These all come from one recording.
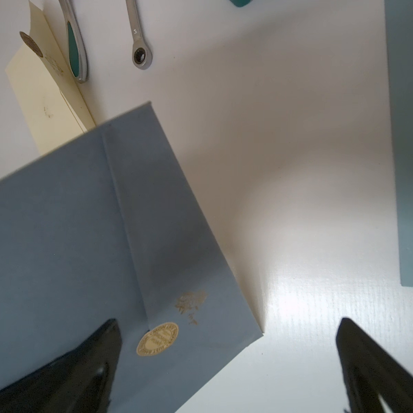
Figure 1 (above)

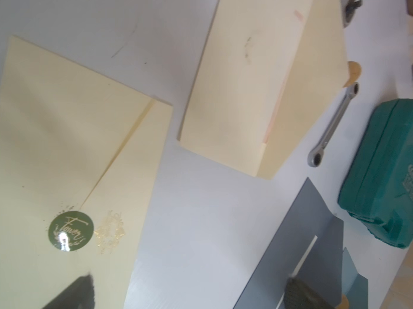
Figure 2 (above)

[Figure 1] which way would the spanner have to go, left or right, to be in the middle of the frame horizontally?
right
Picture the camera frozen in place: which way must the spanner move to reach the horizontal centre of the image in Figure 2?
left
